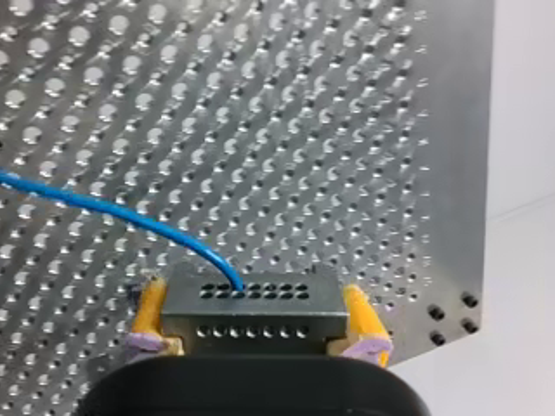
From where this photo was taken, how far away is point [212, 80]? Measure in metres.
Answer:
Approx. 0.284 metres.
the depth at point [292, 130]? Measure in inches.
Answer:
Approx. 12.4 inches.
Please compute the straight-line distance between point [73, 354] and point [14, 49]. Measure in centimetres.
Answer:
Approx. 19.5 centimetres.
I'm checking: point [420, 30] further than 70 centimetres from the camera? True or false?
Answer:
False.
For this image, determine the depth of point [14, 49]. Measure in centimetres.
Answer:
Approx. 24.7 centimetres.
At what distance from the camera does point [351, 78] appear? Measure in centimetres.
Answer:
Approx. 31.0 centimetres.
